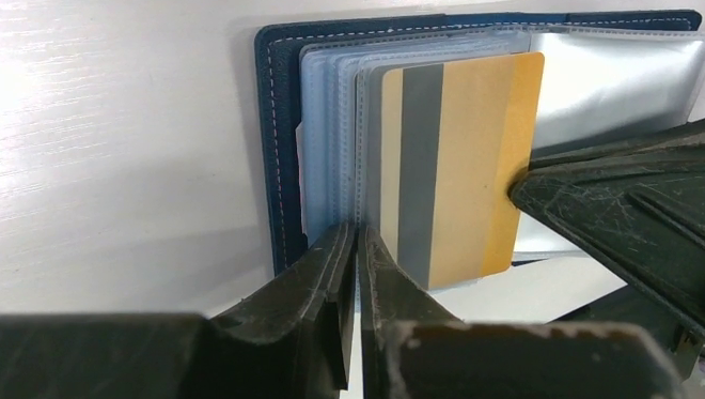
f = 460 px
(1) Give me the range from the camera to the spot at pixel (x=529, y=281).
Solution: 22.3cm
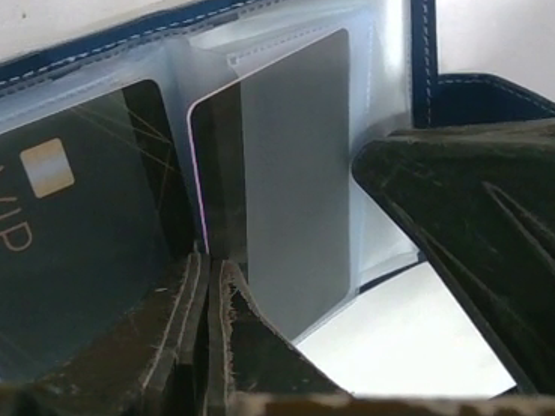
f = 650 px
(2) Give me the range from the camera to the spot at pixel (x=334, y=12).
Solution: 15.9cm
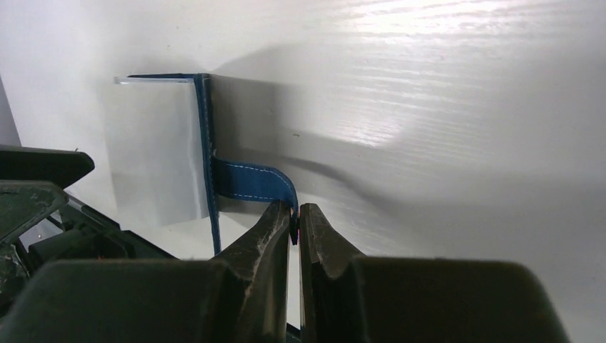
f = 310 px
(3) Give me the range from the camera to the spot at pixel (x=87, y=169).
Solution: 21.9cm
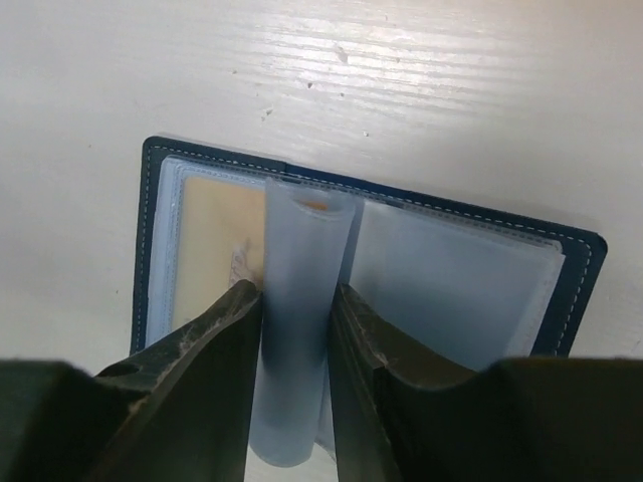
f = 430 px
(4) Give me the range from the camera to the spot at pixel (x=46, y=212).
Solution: 18.7cm
